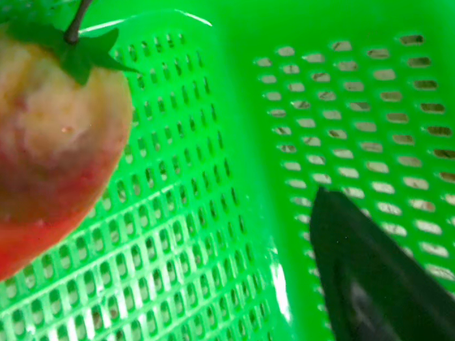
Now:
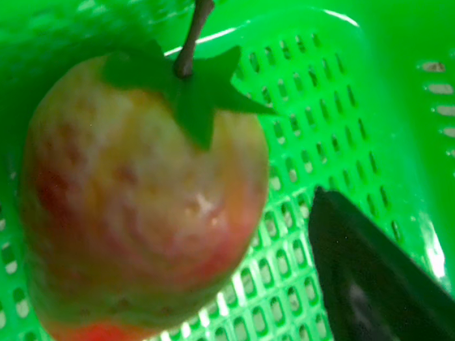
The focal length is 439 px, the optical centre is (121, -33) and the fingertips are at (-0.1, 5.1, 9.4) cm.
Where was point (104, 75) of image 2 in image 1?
[8, 32]
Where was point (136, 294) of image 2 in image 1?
[19, 204]
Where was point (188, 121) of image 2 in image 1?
[71, 69]
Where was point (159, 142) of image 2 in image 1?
[47, 80]
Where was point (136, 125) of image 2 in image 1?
[30, 68]
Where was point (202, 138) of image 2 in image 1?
[80, 80]
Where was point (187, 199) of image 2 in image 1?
[65, 124]
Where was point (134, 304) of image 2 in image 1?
[17, 218]
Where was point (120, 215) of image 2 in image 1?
[11, 134]
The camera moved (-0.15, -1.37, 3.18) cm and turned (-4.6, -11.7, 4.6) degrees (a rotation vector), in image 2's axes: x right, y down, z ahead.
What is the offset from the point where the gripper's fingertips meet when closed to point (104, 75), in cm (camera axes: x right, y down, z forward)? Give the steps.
Same point in image 1: (8, 32)
Lens distortion: small
Corrected for the turn = (8, 32) rotated by (4.6, 11.7, -4.6) degrees = (104, 0)
Disparity in y = 0 - 75 = -75 px
Pixels from centre = 0 - (-33) = 33 px
Depth = (focal length · move down - pixels from centre · move ahead) / disparity = (439 · (-1.37) - 33 · 3.18) / (-75) = (-601.43 - 104.94) / (-75) = -706.37 / (-75) = 9.4 cm
Right of the camera = (x - centre x) · depth / focal length = (104 - 121) · 9.4 / 439 = -0.4 cm
Down from the camera = (y - centre y) · depth / focal length = (75 - (-33)) · 9.4 / 439 = 2.3 cm
From the fingertips = (right, down, depth) - fingertips = (-0.4, 2.3, 9.4) - (-0.1, 5.1, 9.4) = (-0.3, -2.8, 0.0) cm
Between the fingers? no
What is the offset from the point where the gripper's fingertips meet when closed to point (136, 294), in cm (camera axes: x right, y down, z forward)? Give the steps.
Same point in image 1: (19, 204)
Lens distortion: small
Corrected for the turn = (19, 204) rotated by (4.6, 11.7, -4.6) degrees = (129, 159)
Disparity in y = 159 - 294 = -135 px
Pixels from centre = 159 - (-33) = 192 px
Depth = (focal length · move down - pixels from centre · move ahead) / disparity = (439 · (-1.37) - 192 · 3.18) / (-135) = (-601.43 - 610.56) / (-135) = -1211.99 / (-135) = 9.0 cm
Right of the camera ≈ 0.3 cm
Down from the camera ≈ 6.2 cm
From the fingertips = (right, down, depth) - fingertips = (0.3, 6.2, 9.0) - (-0.1, 5.1, 9.4) = (0.4, 1.1, -0.4) cm
Between the fingers? yes
